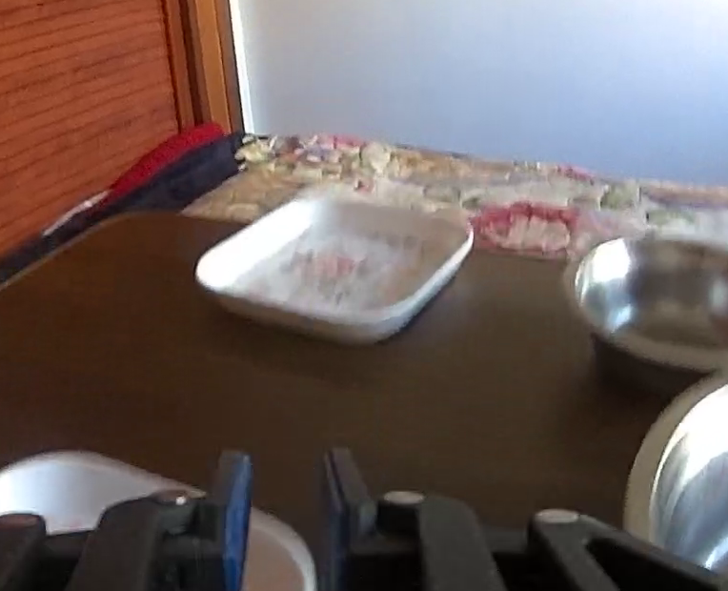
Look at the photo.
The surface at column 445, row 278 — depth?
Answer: about 40.9 centimeters
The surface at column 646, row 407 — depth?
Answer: about 30.9 centimeters
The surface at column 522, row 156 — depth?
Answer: about 212.6 centimeters
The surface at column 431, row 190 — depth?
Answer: about 132.3 centimeters
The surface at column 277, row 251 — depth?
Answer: about 46.5 centimeters
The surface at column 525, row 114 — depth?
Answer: about 206.3 centimeters
